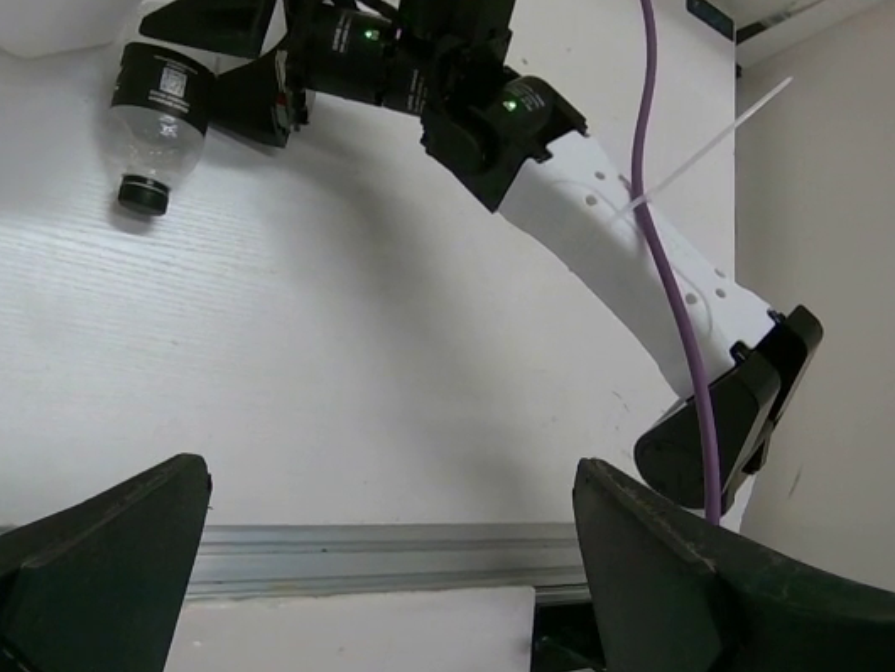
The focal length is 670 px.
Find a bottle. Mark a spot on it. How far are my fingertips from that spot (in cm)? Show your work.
Where the fingertips would meet: pixel (387, 471), depth ≈ 14.9 cm
Bottle: pixel (154, 112), depth ≈ 43.4 cm
Forward = object depth − fingertip depth = 43.4 − 14.9 = 28.5 cm
Right of the fingertips ≈ -16.4 cm
Down from the fingertips ≈ -20.4 cm
Total distance = √(forward² + right² + down²) = √(28.5² + (-16.4)² + (-20.4)²) = 38.7 cm
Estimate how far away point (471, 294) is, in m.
0.639
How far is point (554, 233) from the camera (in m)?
0.424
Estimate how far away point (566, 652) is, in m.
0.671
